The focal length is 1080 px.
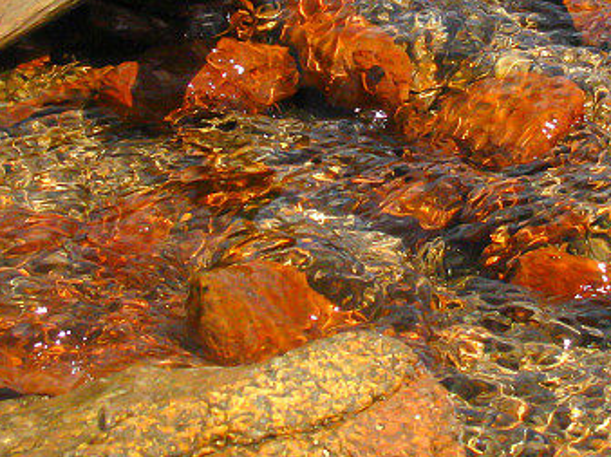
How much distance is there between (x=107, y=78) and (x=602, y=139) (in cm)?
173

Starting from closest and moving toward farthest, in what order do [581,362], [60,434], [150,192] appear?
[60,434] → [581,362] → [150,192]

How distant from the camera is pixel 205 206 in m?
3.36

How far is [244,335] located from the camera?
9.20 feet

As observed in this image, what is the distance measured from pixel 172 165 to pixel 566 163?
50.0 inches

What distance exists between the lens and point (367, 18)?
3960 millimetres

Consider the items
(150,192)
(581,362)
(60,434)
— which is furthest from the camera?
(150,192)

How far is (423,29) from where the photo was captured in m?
3.89

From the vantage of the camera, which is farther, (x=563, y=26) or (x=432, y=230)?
(x=563, y=26)

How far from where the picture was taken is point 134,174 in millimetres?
3500

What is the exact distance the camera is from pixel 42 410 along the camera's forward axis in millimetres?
2388

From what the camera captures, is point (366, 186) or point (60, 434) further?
point (366, 186)

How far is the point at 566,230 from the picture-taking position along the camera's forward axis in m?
3.14

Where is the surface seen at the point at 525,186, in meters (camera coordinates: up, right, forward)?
(0.13, 0.69, 3.32)

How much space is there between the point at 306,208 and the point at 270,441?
48.0 inches

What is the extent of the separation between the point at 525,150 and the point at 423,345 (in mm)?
891

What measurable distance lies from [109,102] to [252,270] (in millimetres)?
1139

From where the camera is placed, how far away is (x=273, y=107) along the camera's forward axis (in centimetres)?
382

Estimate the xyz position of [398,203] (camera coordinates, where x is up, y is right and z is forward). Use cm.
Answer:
(8, 29, 336)

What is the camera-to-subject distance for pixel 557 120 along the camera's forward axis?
11.4ft

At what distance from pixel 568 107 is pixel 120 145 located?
1.49 metres

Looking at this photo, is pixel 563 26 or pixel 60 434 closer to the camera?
pixel 60 434

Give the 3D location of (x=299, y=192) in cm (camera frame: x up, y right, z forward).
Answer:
(12, -2, 342)
